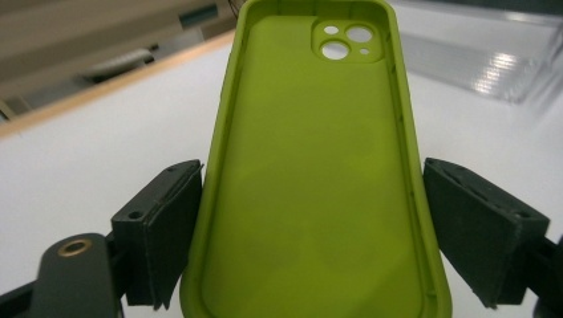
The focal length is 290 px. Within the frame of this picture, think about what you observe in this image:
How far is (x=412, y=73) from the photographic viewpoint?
324 millimetres

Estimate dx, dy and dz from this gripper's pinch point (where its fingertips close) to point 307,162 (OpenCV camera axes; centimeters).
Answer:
(-0.1, -0.6, -1.1)

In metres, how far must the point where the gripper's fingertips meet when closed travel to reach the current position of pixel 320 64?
0.055

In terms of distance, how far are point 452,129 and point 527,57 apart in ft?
0.499

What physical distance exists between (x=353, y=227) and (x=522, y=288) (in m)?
0.043

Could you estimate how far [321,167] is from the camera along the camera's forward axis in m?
0.102

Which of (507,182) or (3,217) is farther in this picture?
(3,217)

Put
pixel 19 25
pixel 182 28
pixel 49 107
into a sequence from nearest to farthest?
1. pixel 49 107
2. pixel 19 25
3. pixel 182 28

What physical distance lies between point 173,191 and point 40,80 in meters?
1.452

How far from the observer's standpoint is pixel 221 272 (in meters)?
0.087

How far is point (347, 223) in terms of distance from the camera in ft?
0.307

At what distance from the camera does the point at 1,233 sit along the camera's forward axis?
220mm

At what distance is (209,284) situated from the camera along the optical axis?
8.6 centimetres

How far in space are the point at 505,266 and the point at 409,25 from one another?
445mm

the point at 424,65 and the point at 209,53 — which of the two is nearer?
the point at 424,65

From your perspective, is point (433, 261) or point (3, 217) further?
point (3, 217)

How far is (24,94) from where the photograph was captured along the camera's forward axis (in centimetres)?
124.4

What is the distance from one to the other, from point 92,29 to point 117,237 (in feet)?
4.722

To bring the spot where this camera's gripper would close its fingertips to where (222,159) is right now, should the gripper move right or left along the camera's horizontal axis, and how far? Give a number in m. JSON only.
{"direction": "left", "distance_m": 0.030}

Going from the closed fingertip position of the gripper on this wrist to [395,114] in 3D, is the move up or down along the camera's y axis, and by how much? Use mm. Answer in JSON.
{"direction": "up", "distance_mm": 25}

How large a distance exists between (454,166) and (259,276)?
67 mm

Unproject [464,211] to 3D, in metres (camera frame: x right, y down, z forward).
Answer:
(0.047, 0.014, 0.075)

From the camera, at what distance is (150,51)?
1993mm

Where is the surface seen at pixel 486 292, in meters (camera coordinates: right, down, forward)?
(0.049, 0.032, 0.068)

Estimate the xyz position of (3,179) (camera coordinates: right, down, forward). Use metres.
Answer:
(-0.261, 0.019, 0.268)

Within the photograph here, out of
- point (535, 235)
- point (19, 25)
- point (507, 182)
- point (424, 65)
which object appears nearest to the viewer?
point (535, 235)

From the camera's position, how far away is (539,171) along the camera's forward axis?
20.5 cm
